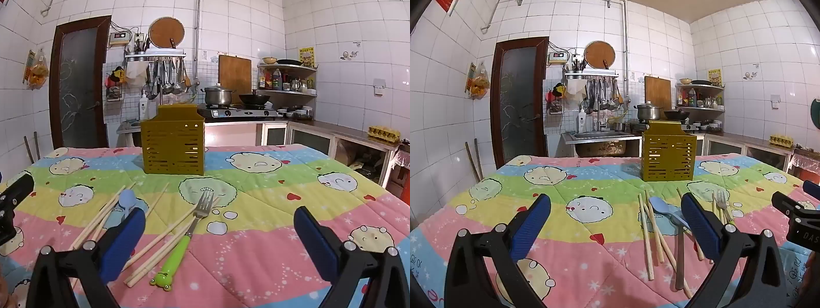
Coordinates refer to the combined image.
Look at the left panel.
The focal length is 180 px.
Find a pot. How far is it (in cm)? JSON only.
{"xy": [218, 96], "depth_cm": 151.7}
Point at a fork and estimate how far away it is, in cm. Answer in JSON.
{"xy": [204, 206], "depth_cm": 29.5}
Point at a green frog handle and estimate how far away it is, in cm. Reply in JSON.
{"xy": [172, 263], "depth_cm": 17.1}
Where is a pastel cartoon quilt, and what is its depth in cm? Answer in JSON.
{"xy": [277, 197], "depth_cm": 31.7}
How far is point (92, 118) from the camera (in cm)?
142.5
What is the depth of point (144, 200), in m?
0.303
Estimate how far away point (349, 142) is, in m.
1.253
